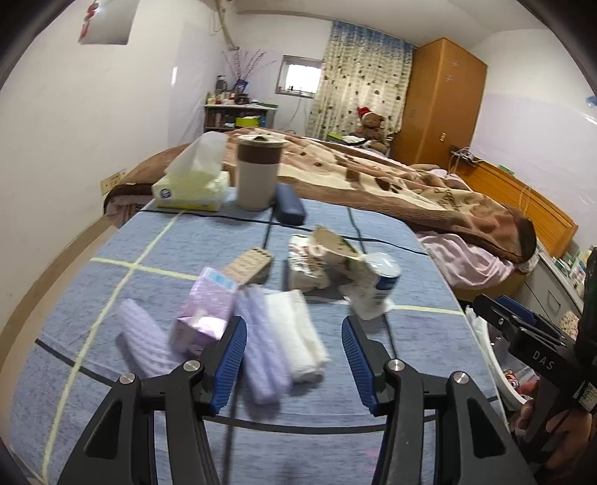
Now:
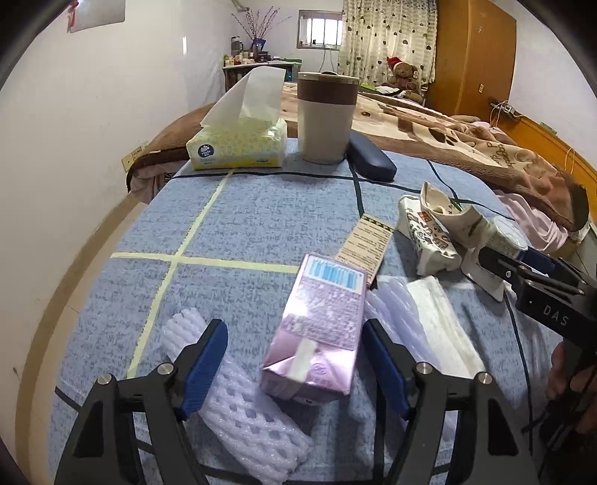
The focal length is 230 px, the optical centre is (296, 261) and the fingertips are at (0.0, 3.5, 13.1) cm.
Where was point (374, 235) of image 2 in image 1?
[255, 259]
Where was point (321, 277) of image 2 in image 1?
[212, 279]
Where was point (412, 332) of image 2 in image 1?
[261, 318]
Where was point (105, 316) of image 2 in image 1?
[82, 295]
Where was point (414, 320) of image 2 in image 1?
[263, 311]
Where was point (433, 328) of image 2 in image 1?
[281, 319]
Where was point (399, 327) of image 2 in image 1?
[254, 314]
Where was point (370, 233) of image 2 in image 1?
[253, 258]
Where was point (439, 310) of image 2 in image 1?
[293, 311]
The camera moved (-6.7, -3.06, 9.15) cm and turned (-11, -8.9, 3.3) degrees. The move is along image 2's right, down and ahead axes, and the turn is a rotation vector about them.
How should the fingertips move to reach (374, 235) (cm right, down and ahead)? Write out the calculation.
Match in image 1: (255, 259)
Lens distortion: small
Without the rotation = (255, 259) rotated by (11, 8.9, -3.3) degrees = (289, 216)
Disparity in x = 289 - 374 = -85 px
Pixels from centre = 289 - 296 = -7 px
Depth = (focal length * move right - pixels from centre * move ahead) / disparity = (230 * (-6.7) - (-7) * 9.15) / (-85) = (-1541 - (-64.05)) / (-85) = -1476.95 / (-85) = 17.4 cm
Right of the camera: about 6.2 cm
Down from the camera: about -2.1 cm
From the fingertips = (right, down, depth) - fingertips = (6.2, -2.1, 17.4) - (0.0, 3.5, 13.1) = (6.2, -5.6, 4.3) cm
Between the fingers? no
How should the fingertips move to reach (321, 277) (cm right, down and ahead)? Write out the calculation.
Match in image 1: (212, 279)
Lens distortion: too large to triangulate
Depth: about 11.2 cm
Right of the camera = (x - centre x) * depth / focal length = (321 - 296) * 11.2 / 230 = 1.2 cm
Down from the camera = (y - centre y) * depth / focal length = (277 - 261) * 11.2 / 230 = 0.8 cm
From the fingertips = (right, down, depth) - fingertips = (1.2, 0.8, 11.2) - (0.0, 3.5, 13.1) = (1.2, -2.7, -1.9) cm
Between the fingers? no
